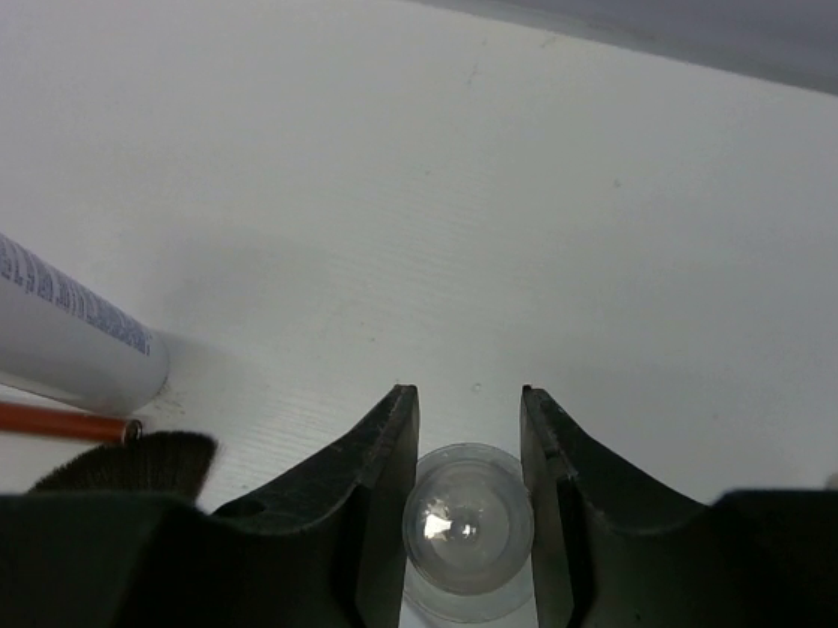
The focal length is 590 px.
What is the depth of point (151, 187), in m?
0.300
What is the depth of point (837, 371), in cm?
27.2
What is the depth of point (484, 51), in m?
0.334
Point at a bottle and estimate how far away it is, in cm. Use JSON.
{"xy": [69, 349], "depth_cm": 20.4}
